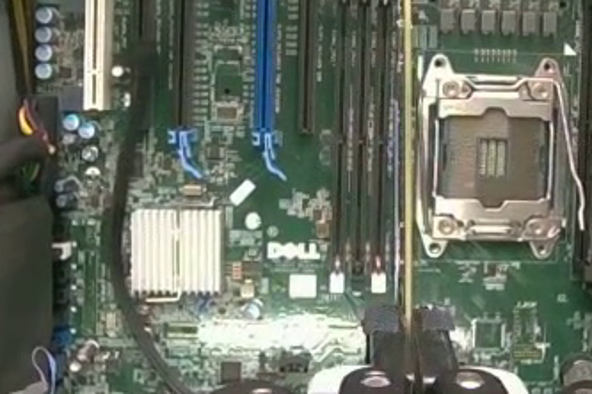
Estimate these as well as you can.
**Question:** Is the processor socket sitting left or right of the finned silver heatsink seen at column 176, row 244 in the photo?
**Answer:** right

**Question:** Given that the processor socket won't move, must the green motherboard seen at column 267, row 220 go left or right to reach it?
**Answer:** right

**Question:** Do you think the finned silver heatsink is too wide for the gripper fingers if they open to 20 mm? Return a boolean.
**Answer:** True

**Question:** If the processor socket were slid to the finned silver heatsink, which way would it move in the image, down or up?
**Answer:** down

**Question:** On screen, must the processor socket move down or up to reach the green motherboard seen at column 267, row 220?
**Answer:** down

